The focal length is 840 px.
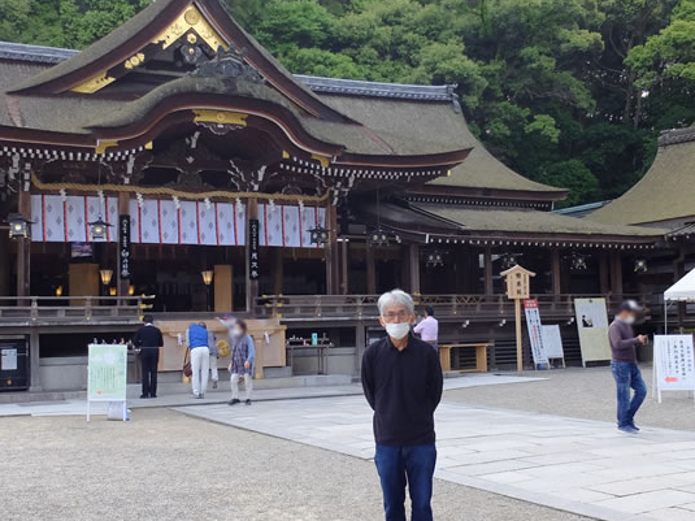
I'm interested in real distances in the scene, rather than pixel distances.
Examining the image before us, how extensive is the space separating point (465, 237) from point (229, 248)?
649cm

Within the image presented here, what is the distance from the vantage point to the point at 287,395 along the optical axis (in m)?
16.3

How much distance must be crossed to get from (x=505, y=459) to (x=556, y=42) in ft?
117

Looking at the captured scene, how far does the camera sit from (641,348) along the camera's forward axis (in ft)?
87.1

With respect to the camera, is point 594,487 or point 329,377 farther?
point 329,377

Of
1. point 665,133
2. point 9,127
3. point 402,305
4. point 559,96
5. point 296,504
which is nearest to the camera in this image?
point 402,305

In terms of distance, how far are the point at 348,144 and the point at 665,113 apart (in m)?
24.6

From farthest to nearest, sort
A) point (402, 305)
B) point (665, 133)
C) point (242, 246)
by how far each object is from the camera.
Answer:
point (665, 133)
point (242, 246)
point (402, 305)

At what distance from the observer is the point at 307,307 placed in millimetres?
20474

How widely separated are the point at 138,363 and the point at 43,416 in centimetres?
460

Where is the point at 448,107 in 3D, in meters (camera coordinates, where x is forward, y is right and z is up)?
(31.83, 3.82, 5.79)

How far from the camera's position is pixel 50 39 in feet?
120

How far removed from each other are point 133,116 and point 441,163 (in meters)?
8.07

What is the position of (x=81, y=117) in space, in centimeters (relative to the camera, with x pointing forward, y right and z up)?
(1950, -617, 331)

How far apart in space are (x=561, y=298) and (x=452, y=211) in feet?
13.5

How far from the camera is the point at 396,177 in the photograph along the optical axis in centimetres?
2229

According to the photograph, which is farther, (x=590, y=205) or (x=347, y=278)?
(x=590, y=205)

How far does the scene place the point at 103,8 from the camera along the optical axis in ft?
124

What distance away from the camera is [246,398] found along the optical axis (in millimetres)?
14962

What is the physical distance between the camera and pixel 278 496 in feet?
22.1

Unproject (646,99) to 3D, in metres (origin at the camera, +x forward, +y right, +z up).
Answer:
(42.77, 15.14, 8.16)

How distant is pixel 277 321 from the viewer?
64.0ft
